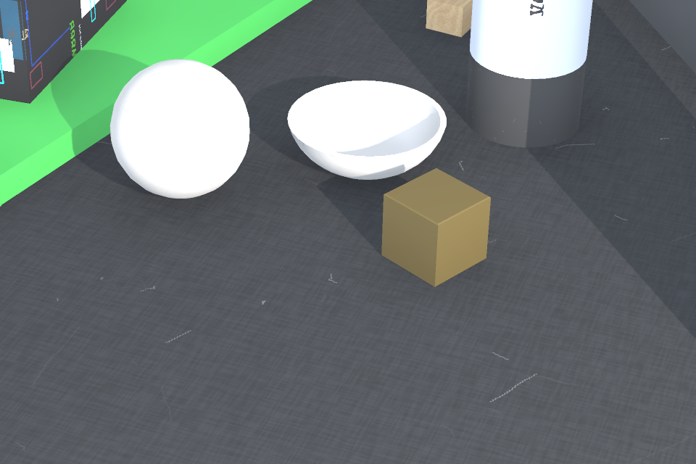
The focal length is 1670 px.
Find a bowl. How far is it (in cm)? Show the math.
Position in the image: (367, 127)
Edges: (290, 130), (444, 130)
Apparent size = 444 - 290 = 154 px
Physical size ≈ 7.6 cm
Distance from the camera = focal length · physical size / apparent size = 1670 · 7.6 / 154 = 82.4 cm
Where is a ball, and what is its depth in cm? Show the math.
Position in the image: (180, 128)
Edges: (110, 129), (249, 129)
Apparent size = 249 - 110 = 139 px
Physical size ≈ 6.5 cm
Distance from the camera = focal length · physical size / apparent size = 1670 · 6.5 / 139 = 78.1 cm
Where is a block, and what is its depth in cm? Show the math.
Position in the image: (435, 226)
Edges: (430, 284), (439, 170)
Apparent size = √((439 - 430)² + (284 - 170)²) = 114 px
Physical size ≈ 5.5 cm
Distance from the camera = focal length · physical size / apparent size = 1670 · 5.5 / 114 = 80.6 cm
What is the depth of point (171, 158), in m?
0.77
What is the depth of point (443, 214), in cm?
74.3
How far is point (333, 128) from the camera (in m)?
0.86
